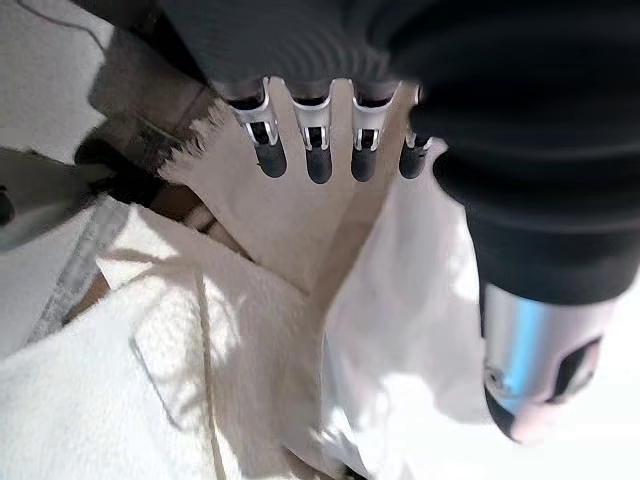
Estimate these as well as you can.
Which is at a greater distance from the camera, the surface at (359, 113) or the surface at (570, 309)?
the surface at (359, 113)
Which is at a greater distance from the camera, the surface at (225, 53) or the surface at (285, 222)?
the surface at (285, 222)
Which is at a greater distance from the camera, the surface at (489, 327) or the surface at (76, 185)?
the surface at (76, 185)
